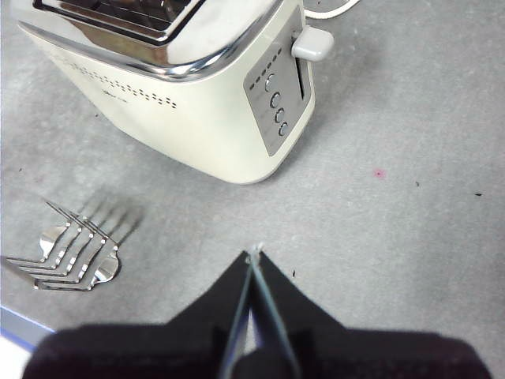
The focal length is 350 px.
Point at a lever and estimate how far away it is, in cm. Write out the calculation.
Position in the image: (312, 45)
Edge pixels: (296, 40), (331, 48)
Span in the image = sqrt((331 - 296)**2 + (48 - 40)**2) = 36 px
Real span ~ 2.9 cm
Distance = focal length * real span / span in the image = 350 * 2.9 / 36 = 28.2 cm
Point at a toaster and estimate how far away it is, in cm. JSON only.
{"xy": [203, 79], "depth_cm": 23.3}
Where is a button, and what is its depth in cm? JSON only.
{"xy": [276, 99], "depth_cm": 29.7}
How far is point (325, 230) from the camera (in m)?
0.347
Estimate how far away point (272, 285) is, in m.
0.100
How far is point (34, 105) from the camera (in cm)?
51.9
